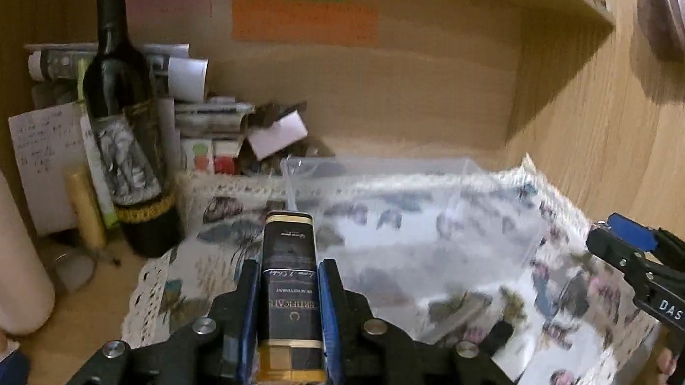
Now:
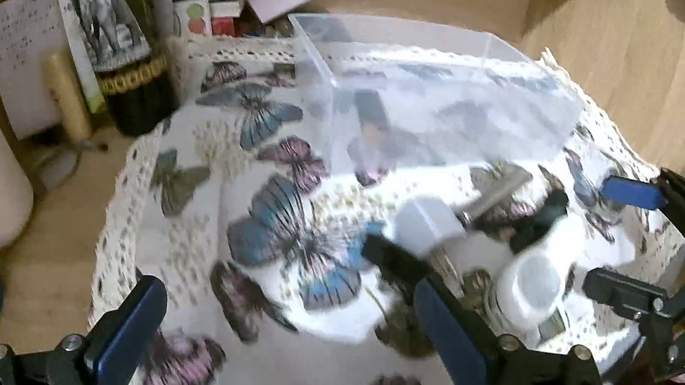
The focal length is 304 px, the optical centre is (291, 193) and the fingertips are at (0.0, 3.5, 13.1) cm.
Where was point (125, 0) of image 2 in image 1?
[140, 147]
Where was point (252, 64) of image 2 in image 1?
[248, 199]
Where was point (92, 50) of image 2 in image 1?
[111, 184]
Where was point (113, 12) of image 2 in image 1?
[129, 156]
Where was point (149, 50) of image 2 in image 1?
[160, 190]
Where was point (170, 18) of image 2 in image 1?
[178, 154]
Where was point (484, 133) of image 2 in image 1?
[450, 263]
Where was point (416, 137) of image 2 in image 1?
[386, 274]
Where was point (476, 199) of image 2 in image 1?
[430, 332]
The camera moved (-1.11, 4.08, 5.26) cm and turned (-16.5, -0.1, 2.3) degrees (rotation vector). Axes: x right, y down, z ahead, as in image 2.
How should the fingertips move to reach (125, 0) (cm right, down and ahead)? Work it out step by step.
In image 1: (140, 147)
Lens distortion: too large to triangulate
Depth ≈ 16.6 cm
Right of the camera ≈ -12.3 cm
Down from the camera ≈ -14.2 cm
From the fingertips = (right, down, depth) - fingertips = (-12.3, -14.2, 16.6) - (0.0, 3.5, 13.1) = (-12.3, -17.7, 3.5) cm
If I closed now, would that point be between the fingertips? no
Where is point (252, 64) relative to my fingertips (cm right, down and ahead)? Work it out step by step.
In image 1: (248, 199)
Lens distortion: too large to triangulate
Depth ≈ 29.0 cm
Right of the camera ≈ -4.0 cm
Down from the camera ≈ -13.2 cm
From the fingertips = (right, down, depth) - fingertips = (-4.0, -13.2, 29.0) - (0.0, 3.5, 13.1) = (-4.0, -16.7, 15.9) cm
If I closed now, would that point be between the fingertips? no
